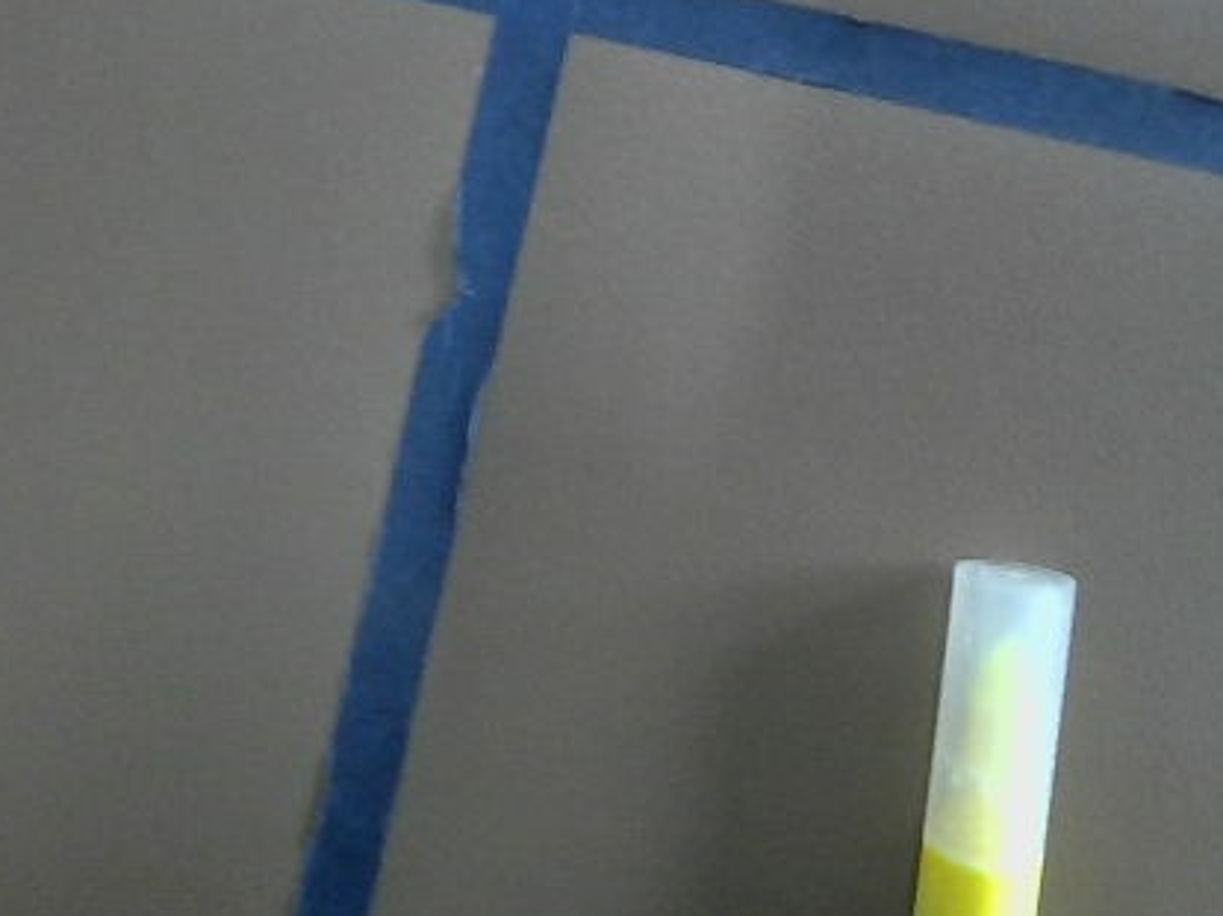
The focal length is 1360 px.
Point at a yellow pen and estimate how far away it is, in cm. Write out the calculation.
Pixel: (1009, 614)
Opposite edges: (930, 791), (1047, 806)
Size in pixels = √((1047 - 930)² + (806 - 791)²) = 118 px
True size ≈ 1.5 cm
Distance from the camera = focal length · true size / size in pixels = 1360 · 1.5 / 118 = 17.3 cm
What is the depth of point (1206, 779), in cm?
18.4
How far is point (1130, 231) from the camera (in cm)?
18.4
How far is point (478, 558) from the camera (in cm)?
18.3
